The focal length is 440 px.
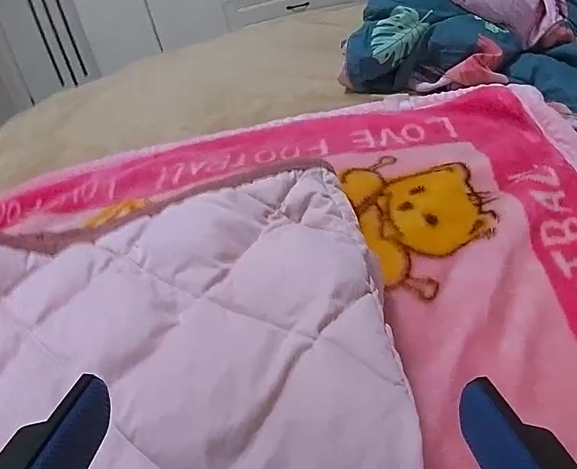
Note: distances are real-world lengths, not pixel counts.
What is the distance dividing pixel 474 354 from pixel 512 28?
1.938 feet

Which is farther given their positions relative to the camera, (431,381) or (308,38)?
(308,38)

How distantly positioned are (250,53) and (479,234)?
3.118ft

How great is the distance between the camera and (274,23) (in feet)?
4.584

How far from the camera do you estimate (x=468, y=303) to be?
28.2 centimetres

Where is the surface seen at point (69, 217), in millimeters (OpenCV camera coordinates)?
(-288, -25, 533)

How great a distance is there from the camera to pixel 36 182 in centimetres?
64.3

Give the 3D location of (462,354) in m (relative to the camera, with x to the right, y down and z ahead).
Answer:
(0.109, 0.073, 0.253)

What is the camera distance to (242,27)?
2269 millimetres

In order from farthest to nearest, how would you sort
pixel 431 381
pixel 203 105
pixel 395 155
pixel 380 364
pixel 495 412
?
pixel 203 105, pixel 395 155, pixel 431 381, pixel 380 364, pixel 495 412

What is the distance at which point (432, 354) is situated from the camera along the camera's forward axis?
0.259 metres

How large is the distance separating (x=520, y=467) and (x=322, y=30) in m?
1.259

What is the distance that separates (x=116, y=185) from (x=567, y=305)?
539 mm

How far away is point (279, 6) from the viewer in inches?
87.40

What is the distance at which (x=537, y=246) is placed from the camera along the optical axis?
1.023ft

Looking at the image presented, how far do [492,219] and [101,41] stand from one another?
2.501 meters

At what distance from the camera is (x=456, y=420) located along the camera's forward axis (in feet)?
0.718

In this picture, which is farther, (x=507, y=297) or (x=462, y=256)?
(x=462, y=256)

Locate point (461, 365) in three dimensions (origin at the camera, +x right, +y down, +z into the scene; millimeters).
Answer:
(106, 79, 247)

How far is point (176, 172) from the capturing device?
0.558m

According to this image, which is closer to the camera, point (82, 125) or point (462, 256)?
point (462, 256)

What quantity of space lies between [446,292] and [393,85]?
450 millimetres

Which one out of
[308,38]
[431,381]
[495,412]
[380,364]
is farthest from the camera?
[308,38]
